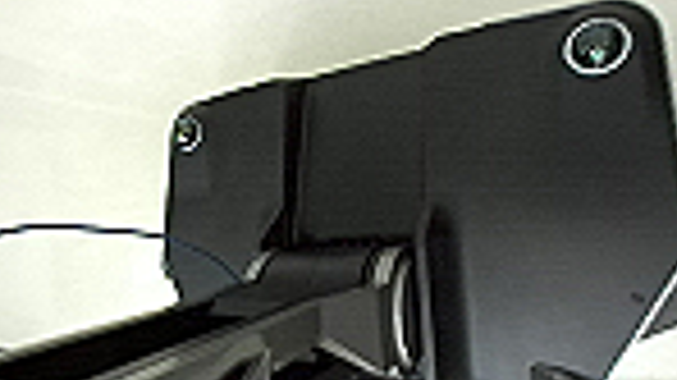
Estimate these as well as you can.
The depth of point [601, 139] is 37.5 cm.
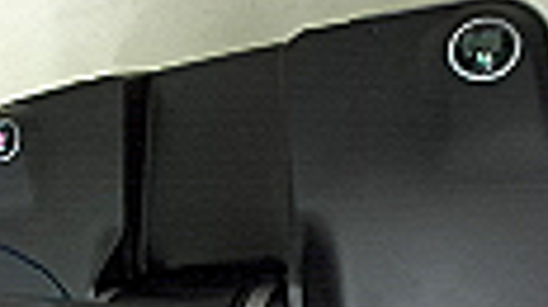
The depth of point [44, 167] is 49.7 cm.
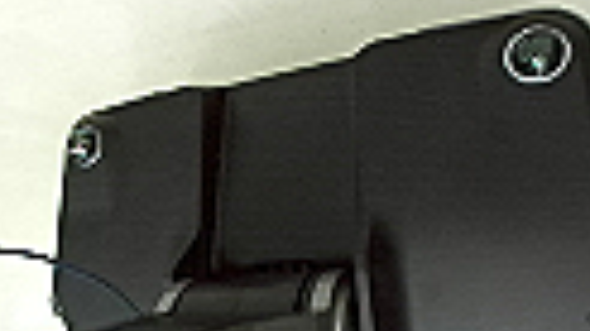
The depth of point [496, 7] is 67.4 cm.
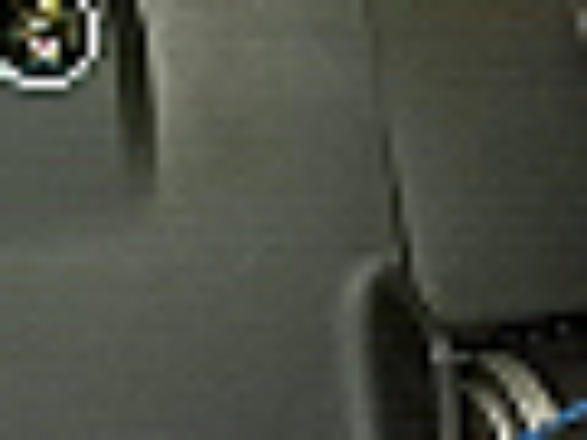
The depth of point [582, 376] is 41.1 cm.
